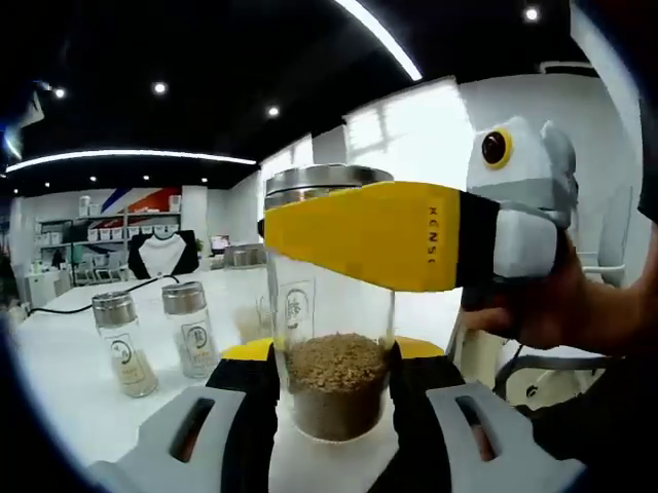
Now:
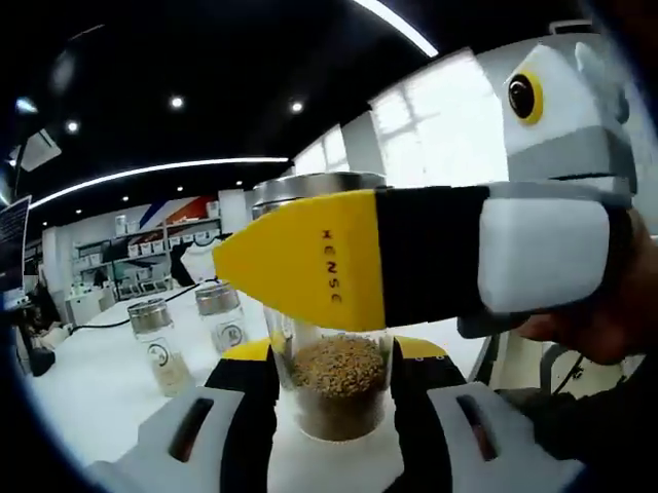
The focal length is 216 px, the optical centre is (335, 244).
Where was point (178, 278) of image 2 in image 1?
[134, 270]
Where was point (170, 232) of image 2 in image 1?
[130, 221]
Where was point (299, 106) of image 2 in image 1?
[276, 111]
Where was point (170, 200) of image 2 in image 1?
[134, 188]
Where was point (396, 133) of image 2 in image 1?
[366, 149]
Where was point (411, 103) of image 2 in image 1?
[386, 122]
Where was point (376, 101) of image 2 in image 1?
[352, 116]
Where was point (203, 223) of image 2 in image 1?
[163, 216]
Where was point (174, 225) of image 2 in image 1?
[135, 214]
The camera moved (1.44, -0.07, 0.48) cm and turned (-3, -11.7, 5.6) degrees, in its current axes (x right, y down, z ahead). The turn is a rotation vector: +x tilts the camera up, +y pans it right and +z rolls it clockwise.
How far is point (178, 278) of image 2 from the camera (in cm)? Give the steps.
Same point in image 1: (134, 270)
Lens distortion: too large to triangulate
Depth by eye ≈ 99.8 cm
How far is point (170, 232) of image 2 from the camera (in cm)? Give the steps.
Same point in image 1: (130, 221)
Lens distortion: too large to triangulate
Depth by eye ≈ 379.7 cm
